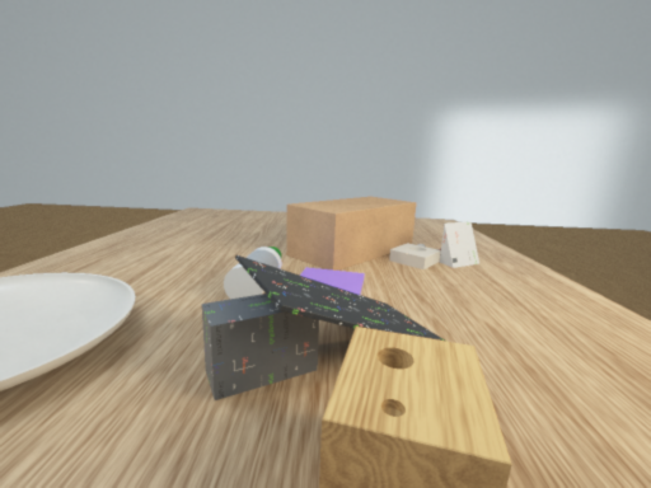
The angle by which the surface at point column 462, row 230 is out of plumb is 24 degrees.
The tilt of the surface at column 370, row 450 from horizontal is 90 degrees.
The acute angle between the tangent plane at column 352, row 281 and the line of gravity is 90 degrees.
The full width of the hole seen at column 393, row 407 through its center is 1 cm.
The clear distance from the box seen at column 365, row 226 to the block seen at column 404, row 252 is 2 cm.
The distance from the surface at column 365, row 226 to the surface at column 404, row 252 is 9 cm.
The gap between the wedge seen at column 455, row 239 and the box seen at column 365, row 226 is 9 cm.
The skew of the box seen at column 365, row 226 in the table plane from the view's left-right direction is 46 degrees.
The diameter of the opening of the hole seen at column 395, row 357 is 2 cm.
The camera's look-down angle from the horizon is 15 degrees.
